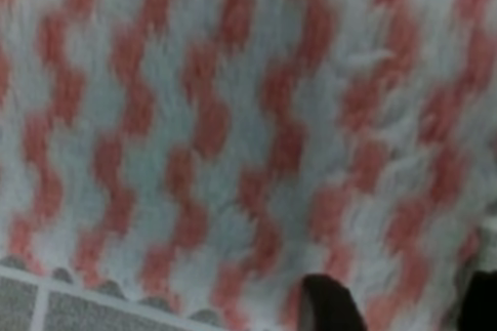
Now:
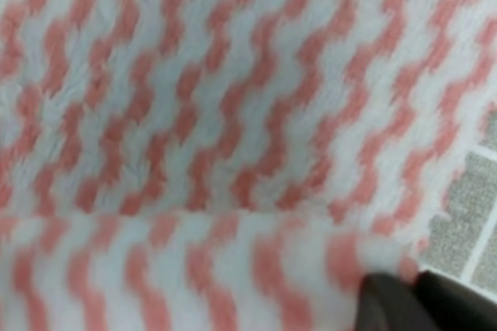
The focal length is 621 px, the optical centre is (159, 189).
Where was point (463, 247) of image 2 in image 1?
out of view
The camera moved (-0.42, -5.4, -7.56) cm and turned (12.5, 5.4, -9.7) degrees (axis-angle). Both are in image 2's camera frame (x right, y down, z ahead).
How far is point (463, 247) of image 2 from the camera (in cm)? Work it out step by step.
Same point in image 1: out of view, so can't triangulate
Depth: about 20.1 cm
